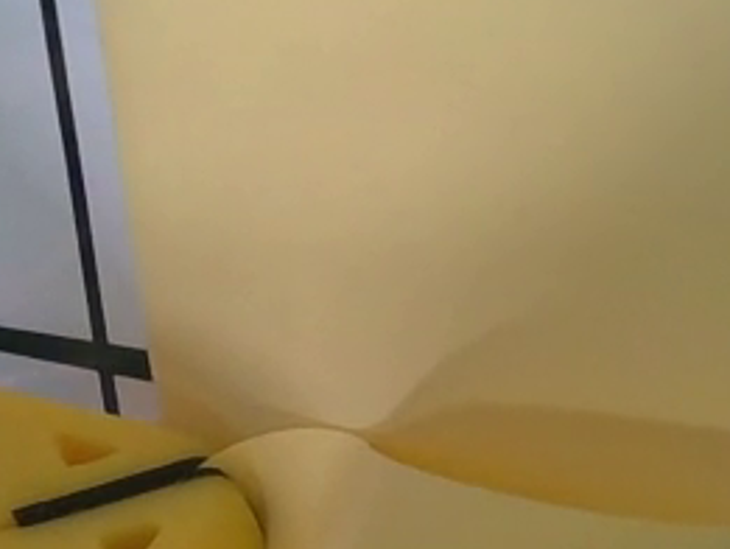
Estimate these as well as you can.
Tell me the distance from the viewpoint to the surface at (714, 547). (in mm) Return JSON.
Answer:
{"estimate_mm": 74}
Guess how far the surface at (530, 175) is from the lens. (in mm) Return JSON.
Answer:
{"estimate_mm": 85}
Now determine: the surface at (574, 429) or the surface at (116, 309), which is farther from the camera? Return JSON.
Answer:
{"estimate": "surface at (116, 309)"}
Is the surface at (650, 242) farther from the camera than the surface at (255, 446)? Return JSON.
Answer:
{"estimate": false}
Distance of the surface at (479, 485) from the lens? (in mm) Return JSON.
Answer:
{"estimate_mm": 95}
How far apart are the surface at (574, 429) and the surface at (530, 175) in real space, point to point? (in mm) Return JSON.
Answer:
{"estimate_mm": 20}
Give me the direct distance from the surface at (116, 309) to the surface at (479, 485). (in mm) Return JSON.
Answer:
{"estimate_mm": 59}
